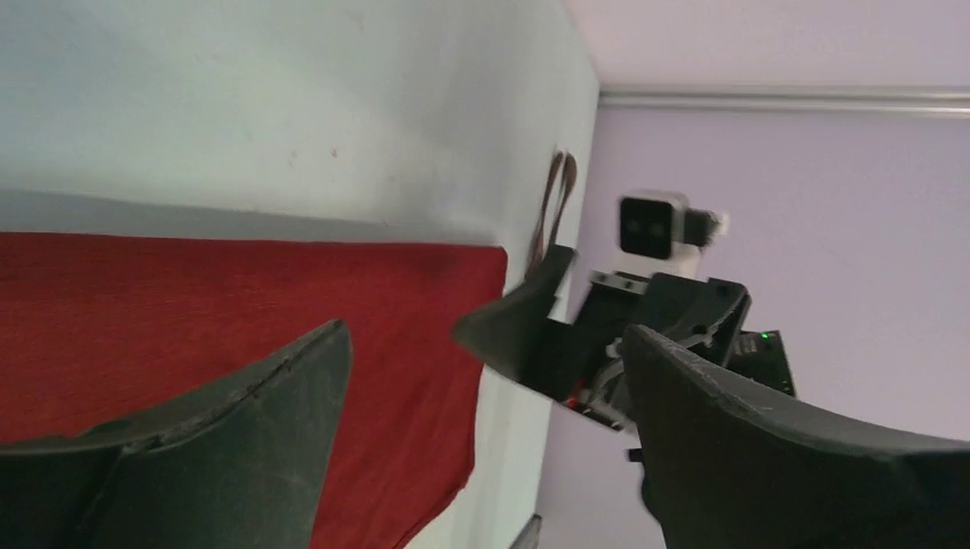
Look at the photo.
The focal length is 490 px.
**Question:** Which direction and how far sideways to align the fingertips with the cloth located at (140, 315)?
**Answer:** 4.7 inches to the left

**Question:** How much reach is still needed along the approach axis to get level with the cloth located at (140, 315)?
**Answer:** approx. 0.7 inches

